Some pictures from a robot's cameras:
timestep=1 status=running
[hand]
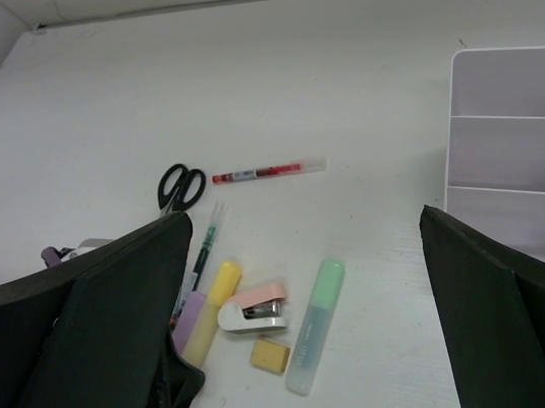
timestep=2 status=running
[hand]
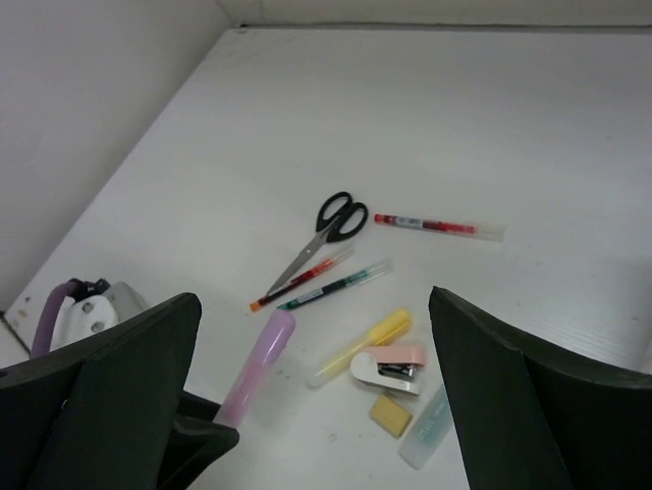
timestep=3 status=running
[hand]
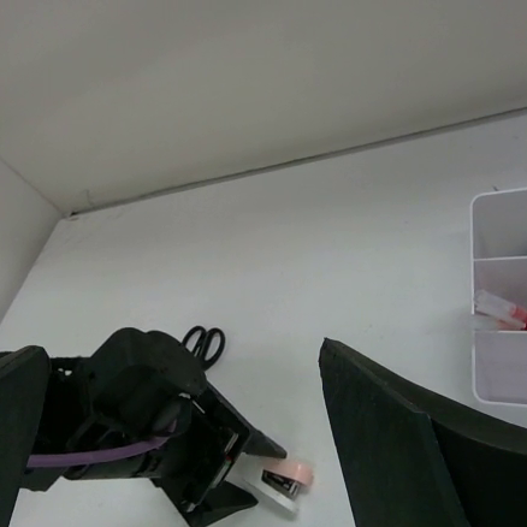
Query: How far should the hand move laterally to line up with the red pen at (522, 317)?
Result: 238 mm right
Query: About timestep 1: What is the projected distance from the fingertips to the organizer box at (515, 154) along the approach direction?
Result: About 138 mm
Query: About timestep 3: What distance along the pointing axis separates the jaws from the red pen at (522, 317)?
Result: About 121 mm
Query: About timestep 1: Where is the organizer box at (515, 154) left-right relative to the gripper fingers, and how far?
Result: 169 mm right
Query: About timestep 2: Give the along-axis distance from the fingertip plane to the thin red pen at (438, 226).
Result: About 210 mm
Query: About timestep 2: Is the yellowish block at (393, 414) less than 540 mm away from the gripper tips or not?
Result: Yep
